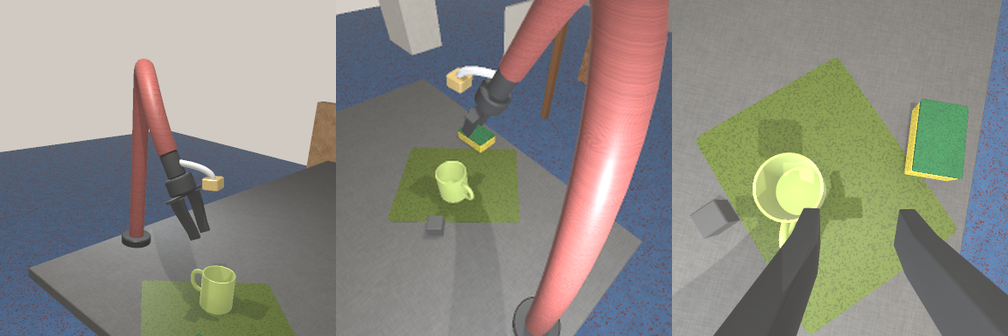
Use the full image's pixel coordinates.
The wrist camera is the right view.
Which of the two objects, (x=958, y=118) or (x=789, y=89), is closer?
(x=958, y=118)

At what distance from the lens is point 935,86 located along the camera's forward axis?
332mm

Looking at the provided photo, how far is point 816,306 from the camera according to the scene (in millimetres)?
268

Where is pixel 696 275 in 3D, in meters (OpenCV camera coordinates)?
(-0.203, 0.153, 0.272)

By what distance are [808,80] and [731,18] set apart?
0.561ft

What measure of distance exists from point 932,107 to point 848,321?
321 mm

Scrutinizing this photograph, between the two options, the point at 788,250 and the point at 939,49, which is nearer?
the point at 788,250

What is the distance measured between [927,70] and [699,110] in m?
0.371

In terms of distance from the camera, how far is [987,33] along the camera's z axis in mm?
352

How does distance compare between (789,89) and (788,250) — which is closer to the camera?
(788,250)

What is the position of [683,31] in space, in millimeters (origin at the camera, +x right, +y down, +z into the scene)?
(-258, -222, 335)

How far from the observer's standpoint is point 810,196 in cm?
29.0

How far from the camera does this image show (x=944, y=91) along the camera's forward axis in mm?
331

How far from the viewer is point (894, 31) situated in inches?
13.67

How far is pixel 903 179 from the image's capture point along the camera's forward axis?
0.303 metres

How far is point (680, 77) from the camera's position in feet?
1.055

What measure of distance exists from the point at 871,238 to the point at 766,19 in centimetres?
39.4
